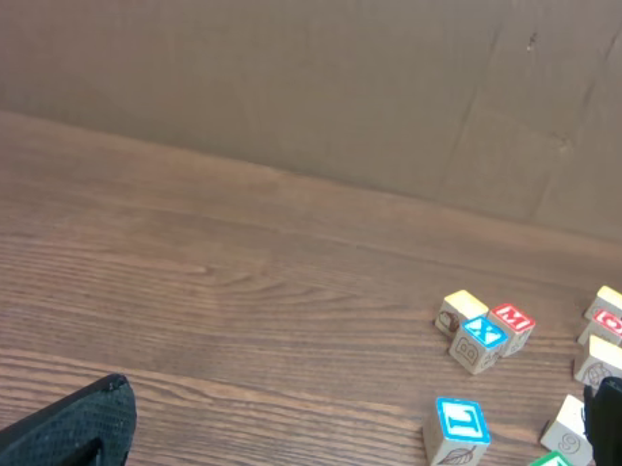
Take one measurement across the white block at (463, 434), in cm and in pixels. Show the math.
Actual size ≈ 4.1 cm
Edge pixels: (423, 434), (489, 434)
Apparent size = 489 - 423 = 66 px
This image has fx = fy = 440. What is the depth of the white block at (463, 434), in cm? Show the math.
Distance from the camera = focal length · actual size / apparent size = 440 · 4.1 / 66 = 27.3 cm
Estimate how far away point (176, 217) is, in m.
0.443
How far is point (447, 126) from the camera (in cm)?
58.8
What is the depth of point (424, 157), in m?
0.609
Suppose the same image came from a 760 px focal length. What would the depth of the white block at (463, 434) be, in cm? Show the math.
Distance from the camera = focal length · actual size / apparent size = 760 · 4.1 / 66 = 47.2 cm
